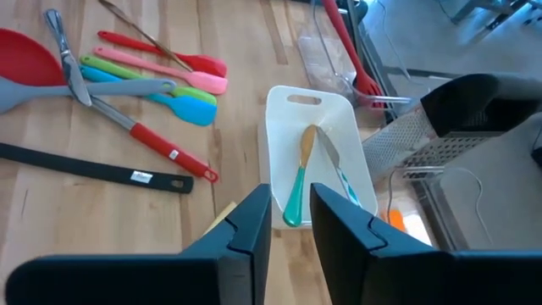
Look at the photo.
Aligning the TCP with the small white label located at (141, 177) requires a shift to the left.
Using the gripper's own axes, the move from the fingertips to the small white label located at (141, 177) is 7 in to the left, 4 in down and 9 in forward.
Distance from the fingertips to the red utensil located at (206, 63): 16 in.
